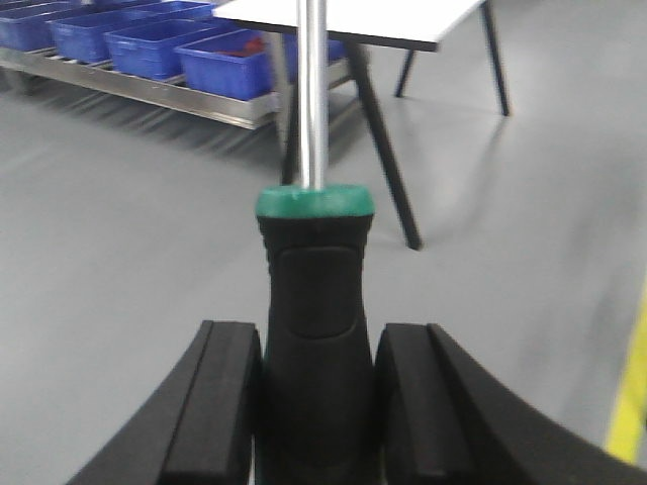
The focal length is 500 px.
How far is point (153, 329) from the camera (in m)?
1.486
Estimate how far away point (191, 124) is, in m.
2.520
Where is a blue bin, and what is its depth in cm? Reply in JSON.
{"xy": [143, 51], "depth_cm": 205.4}
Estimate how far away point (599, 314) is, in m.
1.386
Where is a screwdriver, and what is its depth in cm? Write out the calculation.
Pixel: (315, 437)
Edge pixels: (264, 242), (365, 242)
Apparent size = 365 - 264 = 101 px
True size: about 2.1 cm
Distance from the camera = focal length * true size / apparent size = 500 * 2.1 / 101 = 10.4 cm
